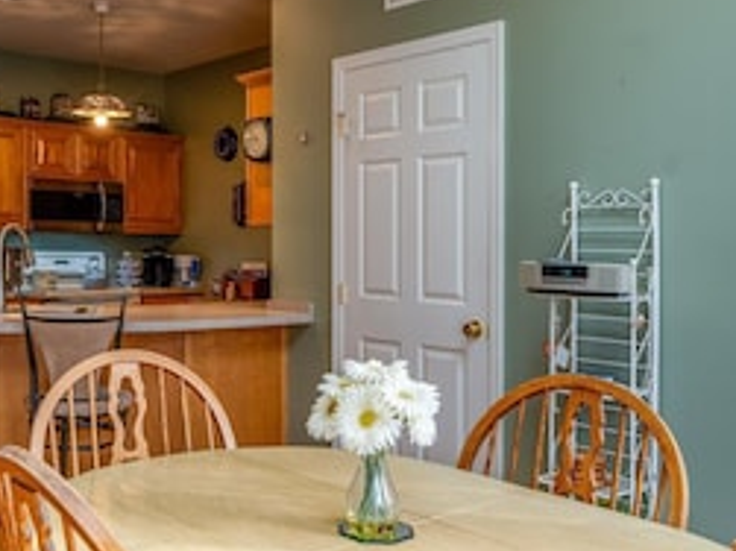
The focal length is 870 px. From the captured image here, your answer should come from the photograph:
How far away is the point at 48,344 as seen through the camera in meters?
3.33

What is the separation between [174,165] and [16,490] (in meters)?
6.16

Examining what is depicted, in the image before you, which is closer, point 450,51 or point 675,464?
point 675,464

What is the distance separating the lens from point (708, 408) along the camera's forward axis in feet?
9.15

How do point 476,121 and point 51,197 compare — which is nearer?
point 476,121

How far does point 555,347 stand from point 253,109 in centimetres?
301

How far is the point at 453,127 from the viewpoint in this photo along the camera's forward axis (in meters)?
3.48

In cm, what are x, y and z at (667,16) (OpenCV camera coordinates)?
(94, -83, 286)

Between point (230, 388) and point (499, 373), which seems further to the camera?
point (230, 388)

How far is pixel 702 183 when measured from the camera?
279cm

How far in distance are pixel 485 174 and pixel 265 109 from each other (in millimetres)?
2377

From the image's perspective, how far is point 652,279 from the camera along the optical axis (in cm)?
286

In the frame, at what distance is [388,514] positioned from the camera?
151cm

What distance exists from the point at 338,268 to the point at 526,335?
3.42ft

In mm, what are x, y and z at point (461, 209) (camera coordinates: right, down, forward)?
(351, -262, 3448)

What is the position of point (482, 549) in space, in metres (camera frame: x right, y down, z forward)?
(0.18, 0.45, 1.49)

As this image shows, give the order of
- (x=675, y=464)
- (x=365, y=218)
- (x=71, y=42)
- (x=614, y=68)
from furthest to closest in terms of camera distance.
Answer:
(x=71, y=42)
(x=365, y=218)
(x=614, y=68)
(x=675, y=464)

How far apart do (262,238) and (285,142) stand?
212cm

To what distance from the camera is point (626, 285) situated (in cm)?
277

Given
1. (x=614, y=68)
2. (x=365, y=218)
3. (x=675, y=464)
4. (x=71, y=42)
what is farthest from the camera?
(x=71, y=42)

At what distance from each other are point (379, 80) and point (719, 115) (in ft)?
4.89

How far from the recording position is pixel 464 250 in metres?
3.44

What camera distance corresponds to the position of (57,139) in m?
6.34
